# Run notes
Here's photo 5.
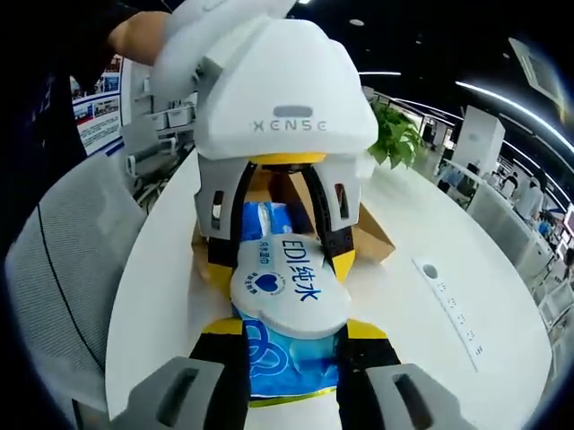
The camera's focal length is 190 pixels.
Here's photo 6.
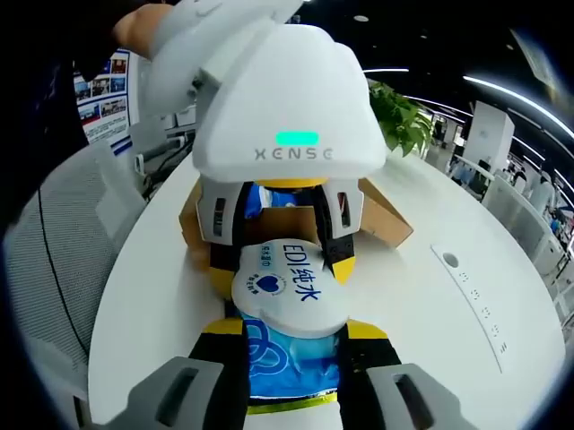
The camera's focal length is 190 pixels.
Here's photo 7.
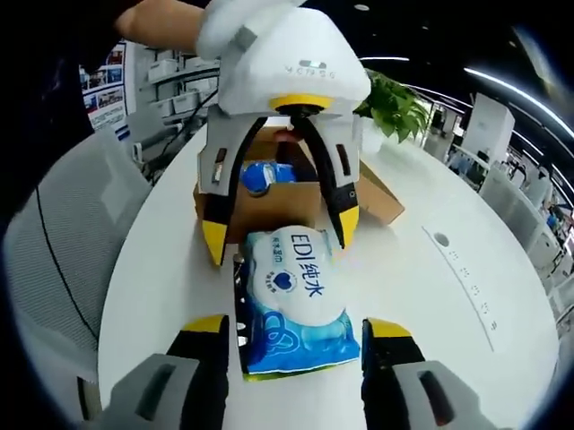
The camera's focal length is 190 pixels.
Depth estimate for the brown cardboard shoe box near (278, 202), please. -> 222mm
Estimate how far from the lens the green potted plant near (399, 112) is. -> 435mm
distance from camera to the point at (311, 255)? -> 170mm
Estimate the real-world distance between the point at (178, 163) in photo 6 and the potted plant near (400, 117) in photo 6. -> 2021mm
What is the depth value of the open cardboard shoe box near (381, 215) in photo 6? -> 208mm
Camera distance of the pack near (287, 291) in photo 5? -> 101mm
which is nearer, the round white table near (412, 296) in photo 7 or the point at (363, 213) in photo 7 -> The round white table near (412, 296) in photo 7
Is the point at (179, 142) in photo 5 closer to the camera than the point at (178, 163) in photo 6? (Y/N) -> N
